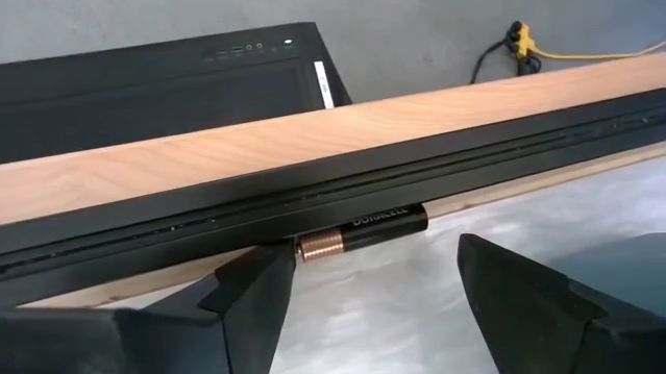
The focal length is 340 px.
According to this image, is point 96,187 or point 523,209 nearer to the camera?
point 96,187

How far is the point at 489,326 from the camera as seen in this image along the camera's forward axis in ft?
0.28

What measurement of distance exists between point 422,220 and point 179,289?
0.229 ft

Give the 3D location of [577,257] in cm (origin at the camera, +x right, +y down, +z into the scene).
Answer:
(8.5, 2.5, 11.6)

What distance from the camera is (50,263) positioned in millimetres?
76

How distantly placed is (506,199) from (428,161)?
0.04m

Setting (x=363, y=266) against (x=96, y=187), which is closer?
(x=96, y=187)

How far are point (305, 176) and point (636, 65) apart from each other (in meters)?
0.12

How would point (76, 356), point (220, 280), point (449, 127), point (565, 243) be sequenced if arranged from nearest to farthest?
point (76, 356) < point (220, 280) < point (449, 127) < point (565, 243)

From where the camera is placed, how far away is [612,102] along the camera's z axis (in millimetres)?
103

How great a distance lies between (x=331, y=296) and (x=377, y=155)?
4.3 centimetres

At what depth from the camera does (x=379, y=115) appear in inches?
3.65

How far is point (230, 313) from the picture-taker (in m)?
0.06

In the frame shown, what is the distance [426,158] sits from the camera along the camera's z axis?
0.300ft

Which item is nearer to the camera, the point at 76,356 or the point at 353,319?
the point at 76,356

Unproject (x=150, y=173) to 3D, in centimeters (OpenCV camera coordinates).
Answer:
(-4.4, -0.3, 8.1)

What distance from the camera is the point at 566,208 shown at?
0.387 feet

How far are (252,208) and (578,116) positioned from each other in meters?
0.10

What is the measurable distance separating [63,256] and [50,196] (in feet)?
0.05

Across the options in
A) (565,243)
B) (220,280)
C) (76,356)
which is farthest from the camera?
(565,243)

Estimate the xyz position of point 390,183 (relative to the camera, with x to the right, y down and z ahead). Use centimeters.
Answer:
(1.5, -0.1, 9.0)

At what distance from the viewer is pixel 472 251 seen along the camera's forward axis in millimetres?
92

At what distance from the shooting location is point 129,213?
0.08 meters
